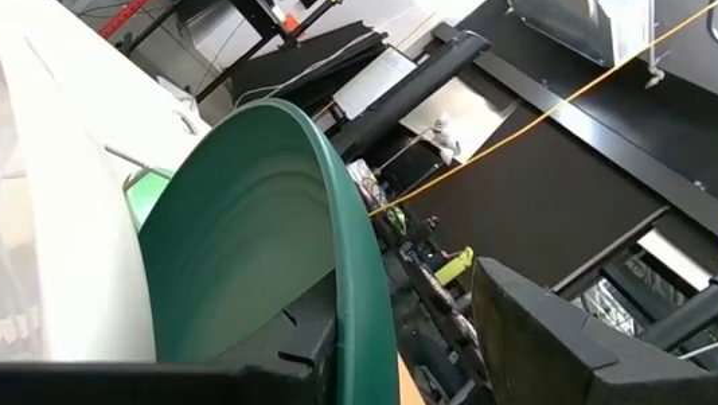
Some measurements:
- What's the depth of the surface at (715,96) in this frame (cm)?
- 314.4 centimeters
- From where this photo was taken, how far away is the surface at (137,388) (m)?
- 0.036 meters
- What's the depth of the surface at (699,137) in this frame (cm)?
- 307.2 centimeters
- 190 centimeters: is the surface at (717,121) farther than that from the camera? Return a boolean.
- true
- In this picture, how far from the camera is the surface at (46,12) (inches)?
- 29.1 inches
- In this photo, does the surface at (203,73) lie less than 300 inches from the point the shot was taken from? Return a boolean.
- true
